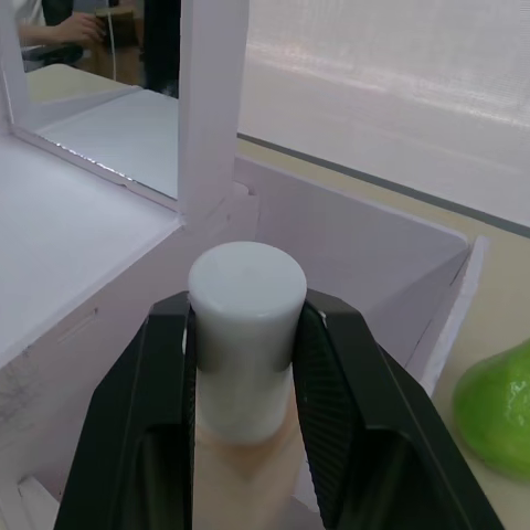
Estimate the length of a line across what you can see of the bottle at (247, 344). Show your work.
Real span ≈ 4.8 cm
Opposite edges: (247, 242), (247, 445)
Span in the image = 445 - 242 = 203 px
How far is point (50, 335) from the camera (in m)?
0.142
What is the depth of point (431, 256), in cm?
19.9
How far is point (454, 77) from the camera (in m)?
0.545
